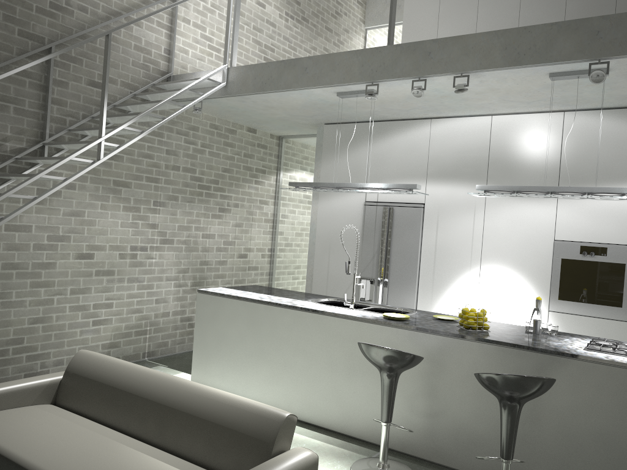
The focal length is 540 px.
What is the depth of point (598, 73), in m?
3.775
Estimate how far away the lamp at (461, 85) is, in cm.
439.7
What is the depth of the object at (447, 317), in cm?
457.2
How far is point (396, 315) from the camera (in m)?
4.375
